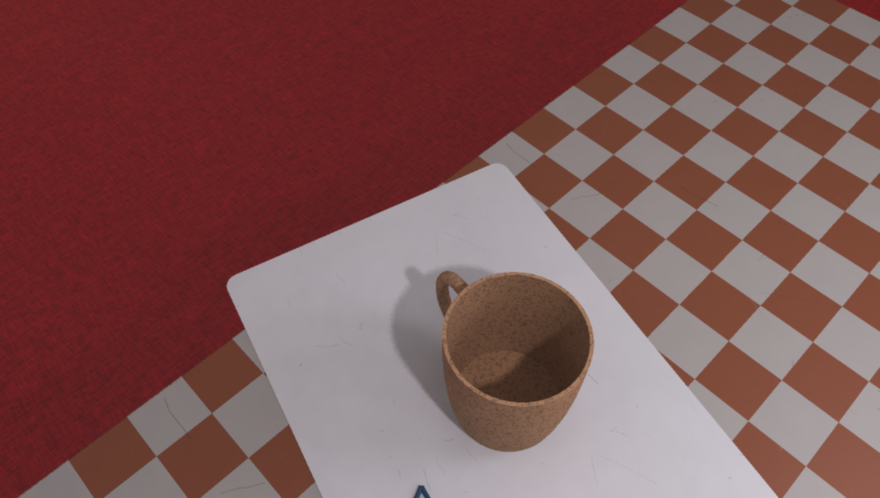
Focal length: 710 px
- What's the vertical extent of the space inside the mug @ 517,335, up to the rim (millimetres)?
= 97
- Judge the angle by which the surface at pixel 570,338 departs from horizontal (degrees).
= 88
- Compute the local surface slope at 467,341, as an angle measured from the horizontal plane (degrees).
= 84
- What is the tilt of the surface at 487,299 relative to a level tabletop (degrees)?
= 89
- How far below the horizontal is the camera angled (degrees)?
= 55
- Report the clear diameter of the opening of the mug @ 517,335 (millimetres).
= 92
